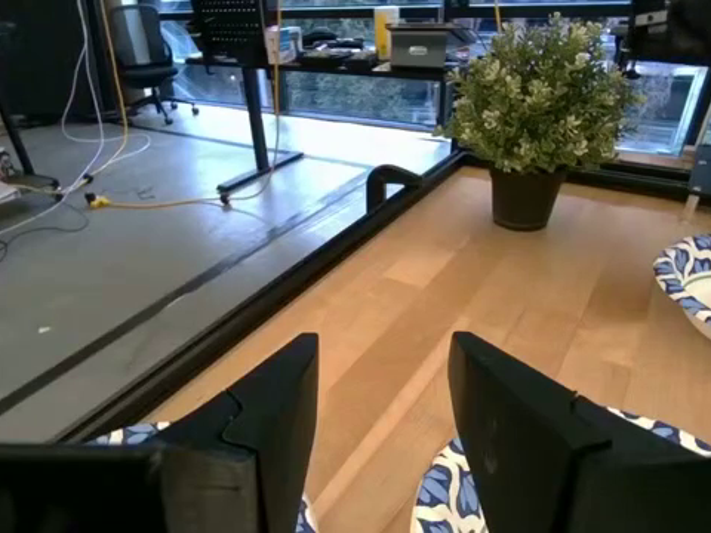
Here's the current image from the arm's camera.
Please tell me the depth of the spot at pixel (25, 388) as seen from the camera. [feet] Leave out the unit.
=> 5.1
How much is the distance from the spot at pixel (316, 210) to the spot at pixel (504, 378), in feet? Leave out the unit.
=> 8.6
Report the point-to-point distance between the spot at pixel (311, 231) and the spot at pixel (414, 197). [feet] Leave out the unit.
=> 6.0
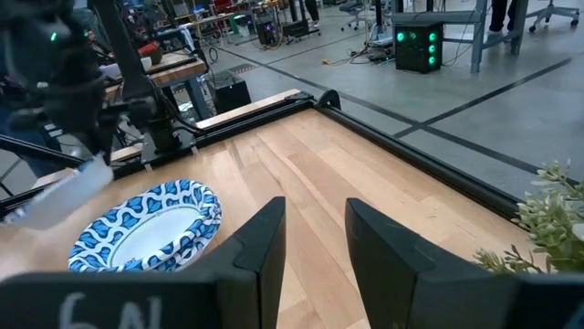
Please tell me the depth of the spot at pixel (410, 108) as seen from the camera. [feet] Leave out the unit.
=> 8.8
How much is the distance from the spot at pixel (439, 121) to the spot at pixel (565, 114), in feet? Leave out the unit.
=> 2.6
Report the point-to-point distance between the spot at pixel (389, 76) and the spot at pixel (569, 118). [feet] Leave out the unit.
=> 6.0
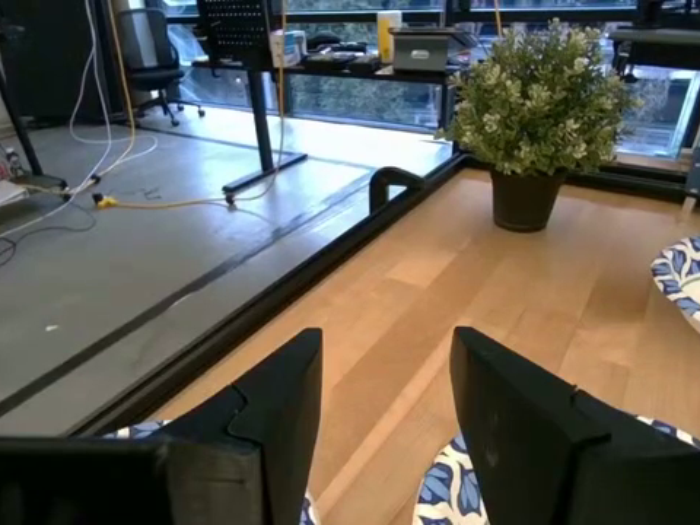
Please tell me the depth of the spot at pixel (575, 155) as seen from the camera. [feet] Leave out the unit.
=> 1.5
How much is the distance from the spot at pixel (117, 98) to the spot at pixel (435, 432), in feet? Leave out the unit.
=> 13.9
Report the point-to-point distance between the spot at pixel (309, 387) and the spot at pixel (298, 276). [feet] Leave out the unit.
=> 1.3
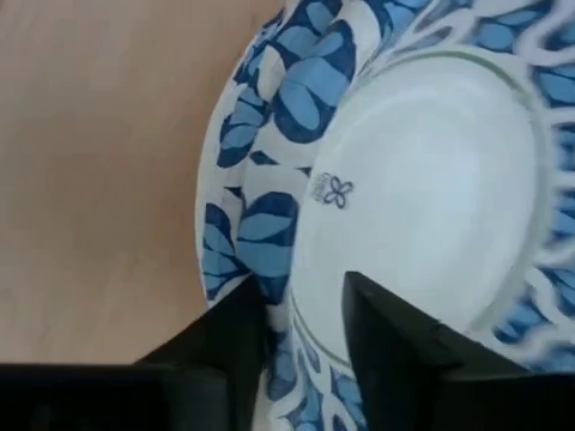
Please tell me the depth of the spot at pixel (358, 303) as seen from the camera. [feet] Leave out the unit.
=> 0.3
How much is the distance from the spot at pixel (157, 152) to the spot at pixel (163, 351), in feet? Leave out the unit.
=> 0.3
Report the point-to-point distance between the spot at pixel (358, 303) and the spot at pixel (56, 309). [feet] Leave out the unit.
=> 0.4
